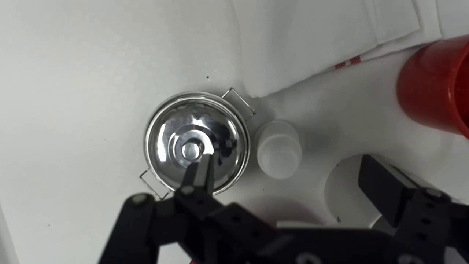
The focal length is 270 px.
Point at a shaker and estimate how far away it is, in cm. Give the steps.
Pixel: (279, 154)
Edge pixels: (256, 149), (302, 149)
Apparent size = 302 − 256 = 46 px
True size ≈ 3.7 cm
Distance = focal length × true size / apparent size = 270 × 3.7 / 46 = 21.7 cm
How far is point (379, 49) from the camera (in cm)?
24.5
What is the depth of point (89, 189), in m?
0.304
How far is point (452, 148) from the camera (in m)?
0.267
